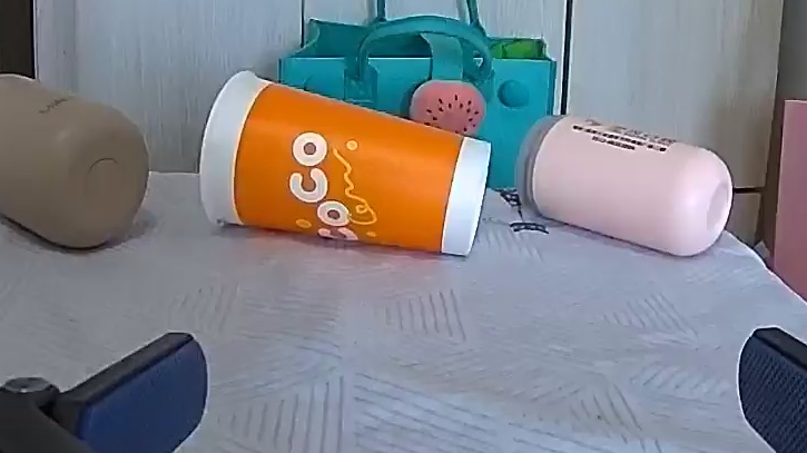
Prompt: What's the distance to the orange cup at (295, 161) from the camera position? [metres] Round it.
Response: 0.39

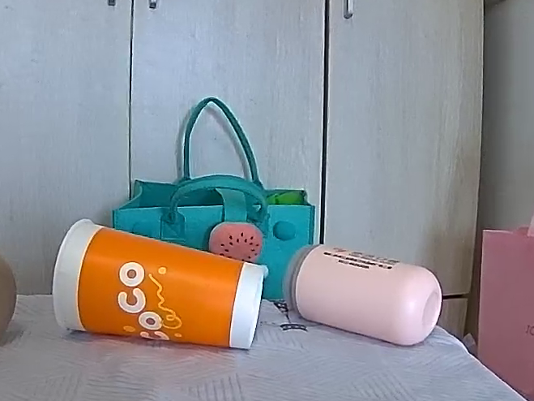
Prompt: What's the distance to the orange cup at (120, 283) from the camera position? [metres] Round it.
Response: 0.39

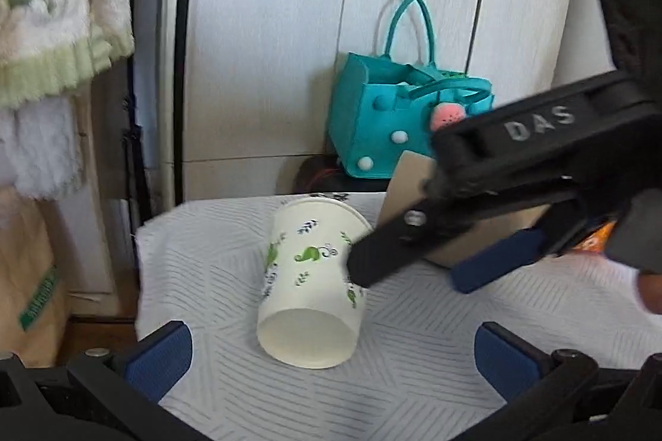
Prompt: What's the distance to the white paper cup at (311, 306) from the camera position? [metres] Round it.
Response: 0.21

